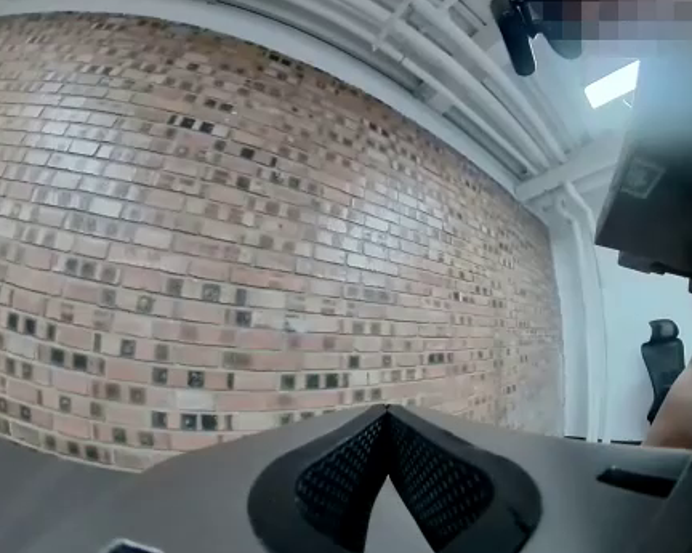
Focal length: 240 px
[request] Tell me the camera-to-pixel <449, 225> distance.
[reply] ~119.3 centimetres
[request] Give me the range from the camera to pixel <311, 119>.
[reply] ~93.3 centimetres
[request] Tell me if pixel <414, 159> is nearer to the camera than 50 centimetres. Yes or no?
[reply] no
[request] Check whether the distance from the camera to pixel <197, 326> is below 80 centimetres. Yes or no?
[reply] yes
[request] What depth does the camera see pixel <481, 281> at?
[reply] ~122.7 centimetres
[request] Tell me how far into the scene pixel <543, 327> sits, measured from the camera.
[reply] ~155.6 centimetres
